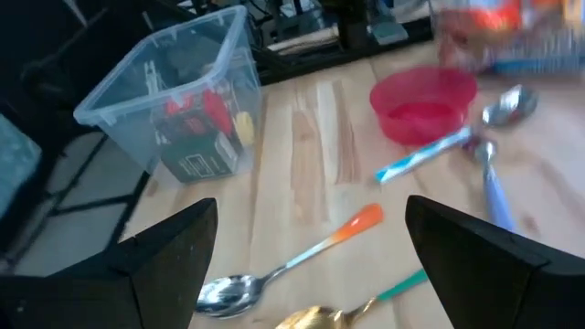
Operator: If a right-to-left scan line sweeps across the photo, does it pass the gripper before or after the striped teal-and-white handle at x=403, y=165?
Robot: after
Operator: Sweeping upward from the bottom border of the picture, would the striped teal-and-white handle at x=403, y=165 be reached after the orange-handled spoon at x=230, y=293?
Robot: yes
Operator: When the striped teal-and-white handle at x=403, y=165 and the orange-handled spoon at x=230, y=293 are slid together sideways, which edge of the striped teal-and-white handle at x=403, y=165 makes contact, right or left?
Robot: left
